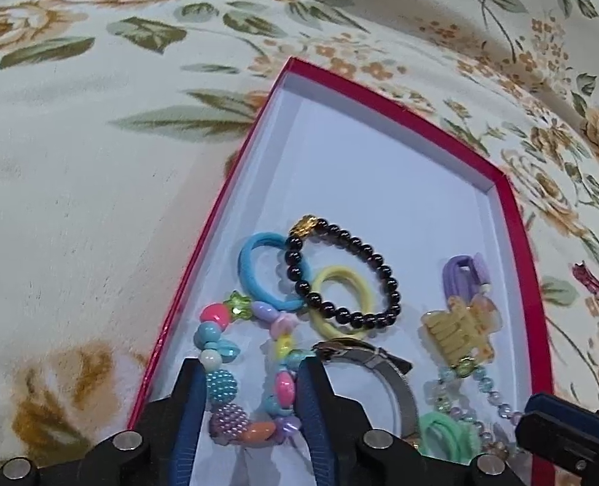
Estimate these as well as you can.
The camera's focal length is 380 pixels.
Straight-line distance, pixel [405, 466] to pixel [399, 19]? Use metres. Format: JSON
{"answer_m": 0.538}

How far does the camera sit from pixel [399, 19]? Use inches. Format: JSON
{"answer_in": 17.8}

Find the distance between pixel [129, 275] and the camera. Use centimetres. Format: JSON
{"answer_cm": 15.6}

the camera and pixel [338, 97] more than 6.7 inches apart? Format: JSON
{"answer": true}

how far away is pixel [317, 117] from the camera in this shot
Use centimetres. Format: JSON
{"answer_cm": 27.4}

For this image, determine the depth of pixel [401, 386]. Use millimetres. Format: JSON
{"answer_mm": 165}

